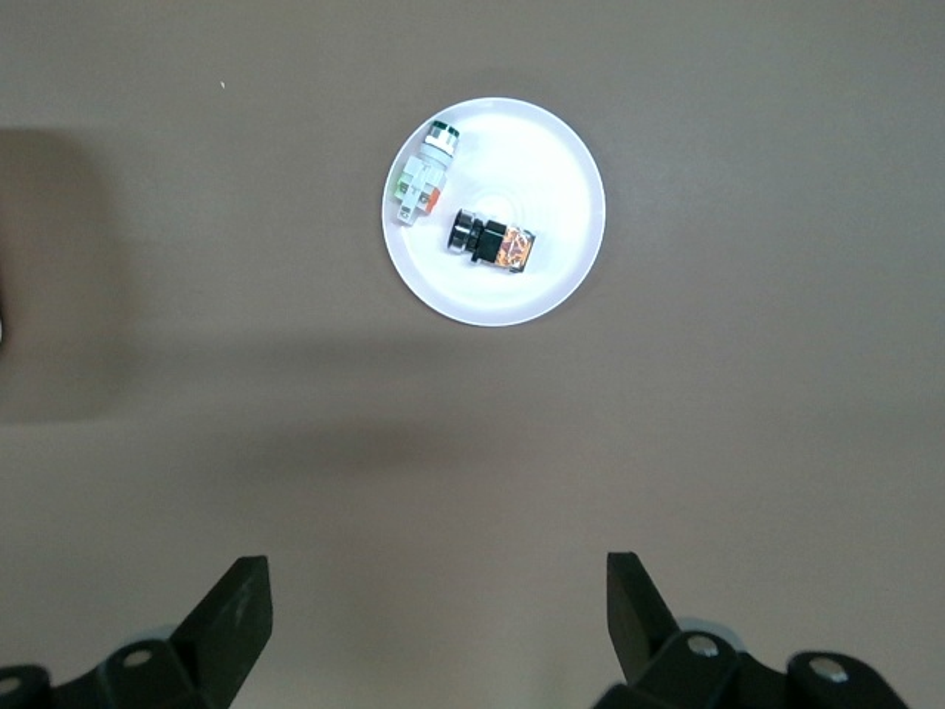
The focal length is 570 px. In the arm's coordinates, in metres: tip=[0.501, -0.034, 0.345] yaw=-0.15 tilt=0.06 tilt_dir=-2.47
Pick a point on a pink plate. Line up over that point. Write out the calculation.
Pink plate: pixel (507, 163)
Where the gripper would land: (475, 361)
Gap right in the picture ≈ 0.029 m
Gap up in the picture ≈ 0.169 m
Picture right, in the arm's axes = (cos(yaw), sin(yaw)) = (cos(-0.15), sin(-0.15)) = (0.989, -0.149)
Picture up, in the arm's axes = (-sin(yaw), cos(yaw)) = (0.149, 0.989)
Move = gap right × picture right + gap up × picture up = 0.029 × (0.989, -0.149) + 0.169 × (0.149, 0.989) = (0.054, 0.163) m
Target = tip + move = (0.501, -0.034) + (0.054, 0.163) = (0.555, 0.129) m
Length of the move = √(0.054² + 0.163²) = 0.172 m
Lined up before the move (within 0.02 m)? 0.172 ≥ 0.02, so no
